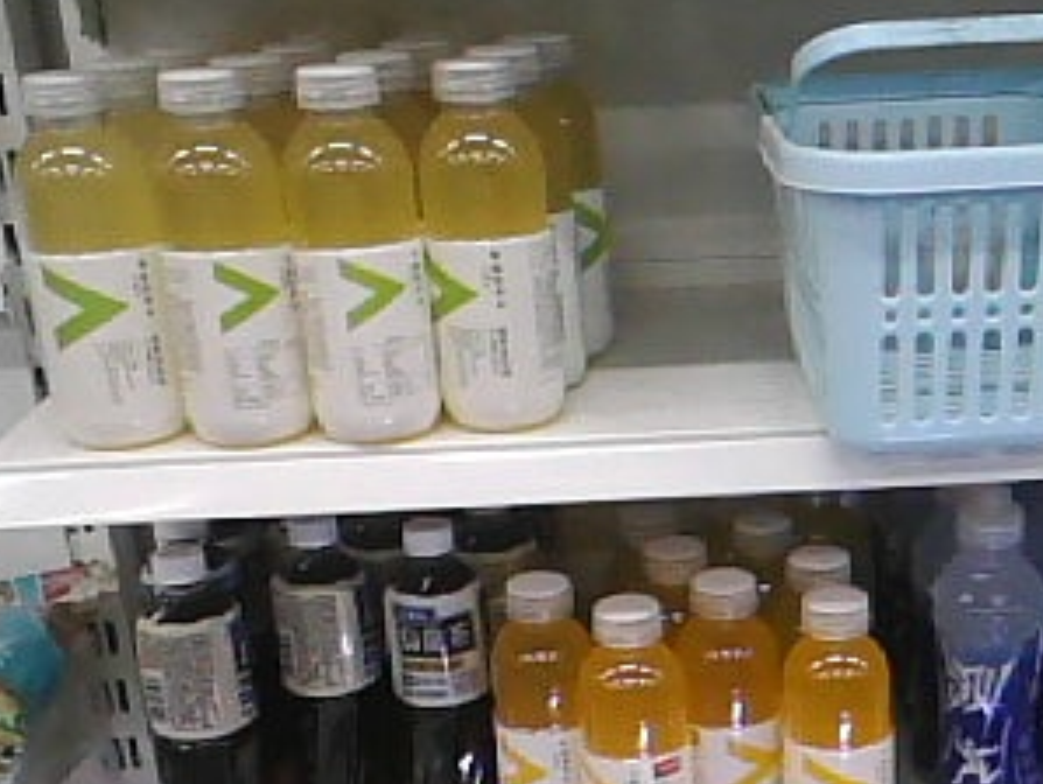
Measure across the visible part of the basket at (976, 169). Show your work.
Physical size: about 20.4 cm
Endpoints: (968, 17), (993, 447)
Size in the image = sqrt((993 - 968)^2 + (447 - 17)^2) = 431 px
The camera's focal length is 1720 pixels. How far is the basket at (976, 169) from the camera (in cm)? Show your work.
Depth = focal length * physical size / size in the image = 1720 * 20.4 / 431 = 81.4 cm
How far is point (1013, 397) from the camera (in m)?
0.853
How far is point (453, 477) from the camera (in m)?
0.896
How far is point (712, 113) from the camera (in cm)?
118.2
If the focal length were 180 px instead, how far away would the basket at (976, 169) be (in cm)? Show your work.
Depth = focal length * physical size / size in the image = 180 * 20.4 / 431 = 8.5 cm
